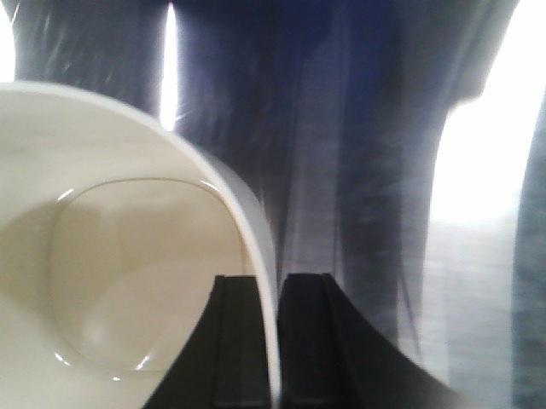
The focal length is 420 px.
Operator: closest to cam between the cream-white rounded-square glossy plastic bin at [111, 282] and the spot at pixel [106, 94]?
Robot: The nearer one is the cream-white rounded-square glossy plastic bin at [111, 282].
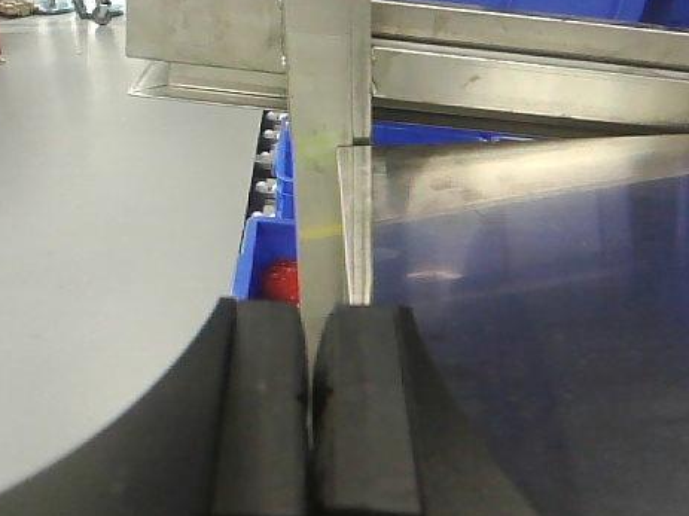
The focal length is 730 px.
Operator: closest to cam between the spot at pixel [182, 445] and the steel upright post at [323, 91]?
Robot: The nearer one is the spot at pixel [182, 445].
